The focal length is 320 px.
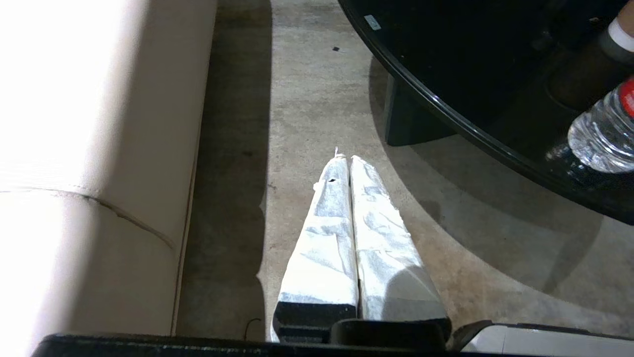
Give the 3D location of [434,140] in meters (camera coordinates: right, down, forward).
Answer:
(0.301, -0.111, 0.817)

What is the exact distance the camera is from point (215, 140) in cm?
80.3

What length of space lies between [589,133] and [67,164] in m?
0.483

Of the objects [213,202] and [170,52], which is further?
[213,202]

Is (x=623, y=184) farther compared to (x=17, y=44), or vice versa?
(x=17, y=44)

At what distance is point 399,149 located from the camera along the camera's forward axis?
806mm

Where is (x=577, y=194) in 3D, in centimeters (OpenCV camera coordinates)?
(24.0, 0.9, 29.1)

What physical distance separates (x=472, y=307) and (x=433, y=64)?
52.2 cm

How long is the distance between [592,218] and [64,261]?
0.976 m

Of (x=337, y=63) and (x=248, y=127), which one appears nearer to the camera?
(x=248, y=127)

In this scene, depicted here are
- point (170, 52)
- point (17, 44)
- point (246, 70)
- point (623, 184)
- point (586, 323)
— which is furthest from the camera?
point (246, 70)

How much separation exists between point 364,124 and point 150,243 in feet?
1.930

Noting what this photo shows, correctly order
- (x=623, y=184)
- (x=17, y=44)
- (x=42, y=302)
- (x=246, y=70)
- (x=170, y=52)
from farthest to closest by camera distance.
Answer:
(x=246, y=70), (x=170, y=52), (x=17, y=44), (x=623, y=184), (x=42, y=302)

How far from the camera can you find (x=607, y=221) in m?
0.736

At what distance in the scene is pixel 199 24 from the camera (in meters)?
0.628

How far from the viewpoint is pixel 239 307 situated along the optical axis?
25.27 inches

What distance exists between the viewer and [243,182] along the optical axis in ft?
2.484

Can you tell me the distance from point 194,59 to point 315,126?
0.338 metres

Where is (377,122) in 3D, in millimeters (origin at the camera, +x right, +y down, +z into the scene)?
(161, -162, 840)

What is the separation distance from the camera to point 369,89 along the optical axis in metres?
0.885

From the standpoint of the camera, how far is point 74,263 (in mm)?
275

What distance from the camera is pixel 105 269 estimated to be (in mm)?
310

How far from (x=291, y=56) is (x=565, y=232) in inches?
32.57
